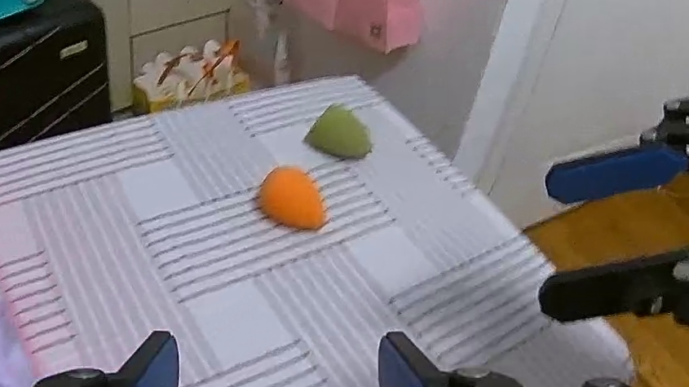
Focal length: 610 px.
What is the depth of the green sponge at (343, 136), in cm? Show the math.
Physical span ≈ 5.0 cm
Opposite edges: (317, 118), (368, 154)
Span in pixels = √((368 - 317)² + (154 - 118)²) = 62 px
Depth = focal length × physical span / span in pixels = 610 × 5.0 / 62 = 49.2 cm
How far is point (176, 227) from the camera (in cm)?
42.5
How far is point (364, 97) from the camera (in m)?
0.572
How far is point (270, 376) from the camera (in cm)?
34.8
